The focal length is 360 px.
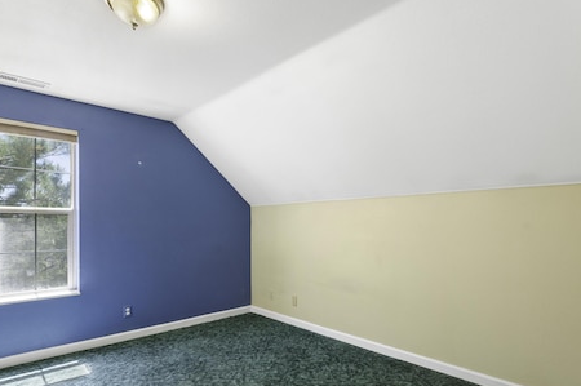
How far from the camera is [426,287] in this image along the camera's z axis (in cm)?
305

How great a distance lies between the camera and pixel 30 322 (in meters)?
3.18

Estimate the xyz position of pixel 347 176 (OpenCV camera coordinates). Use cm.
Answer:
(56, -15, 347)

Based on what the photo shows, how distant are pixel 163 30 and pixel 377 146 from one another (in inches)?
70.6

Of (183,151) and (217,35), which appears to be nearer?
(217,35)

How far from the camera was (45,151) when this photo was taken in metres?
3.45

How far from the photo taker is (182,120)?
4.15 meters

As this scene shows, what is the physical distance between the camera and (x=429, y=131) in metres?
2.64

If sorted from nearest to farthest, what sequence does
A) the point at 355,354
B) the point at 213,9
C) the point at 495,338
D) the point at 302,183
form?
the point at 213,9, the point at 495,338, the point at 355,354, the point at 302,183

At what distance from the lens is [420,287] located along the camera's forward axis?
122 inches

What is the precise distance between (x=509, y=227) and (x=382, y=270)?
3.85ft

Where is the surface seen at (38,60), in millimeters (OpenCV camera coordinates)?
(-1877, -979, 2739)

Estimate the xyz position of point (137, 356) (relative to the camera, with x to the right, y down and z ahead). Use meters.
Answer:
(-1.43, 1.55, 3.26)

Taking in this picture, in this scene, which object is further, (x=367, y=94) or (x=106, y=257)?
(x=106, y=257)

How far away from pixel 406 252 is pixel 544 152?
1338 millimetres

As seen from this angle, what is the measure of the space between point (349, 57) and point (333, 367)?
2484 millimetres

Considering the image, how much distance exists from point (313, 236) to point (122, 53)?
8.48 ft

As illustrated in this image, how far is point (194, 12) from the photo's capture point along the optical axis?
2.16 meters

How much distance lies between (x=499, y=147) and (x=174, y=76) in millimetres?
2536

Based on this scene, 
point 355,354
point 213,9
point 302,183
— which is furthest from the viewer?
point 302,183

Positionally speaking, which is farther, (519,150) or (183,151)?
(183,151)

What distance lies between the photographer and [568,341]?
7.50 feet

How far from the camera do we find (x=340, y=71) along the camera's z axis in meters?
2.59
